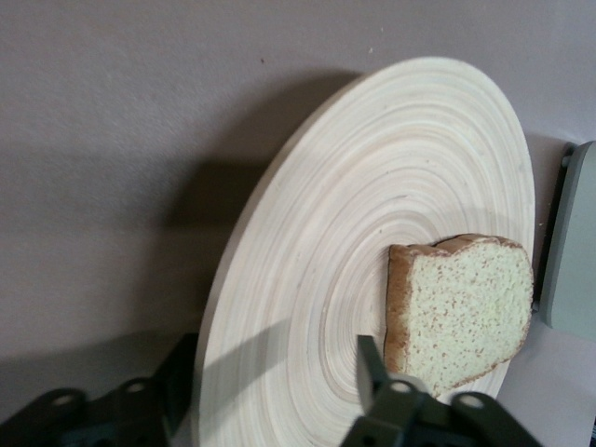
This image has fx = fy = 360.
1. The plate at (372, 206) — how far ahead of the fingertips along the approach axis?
4 cm
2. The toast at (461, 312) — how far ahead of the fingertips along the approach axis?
9 cm
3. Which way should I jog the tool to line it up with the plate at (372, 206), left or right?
right
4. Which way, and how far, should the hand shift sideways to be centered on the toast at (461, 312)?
right: 12 cm
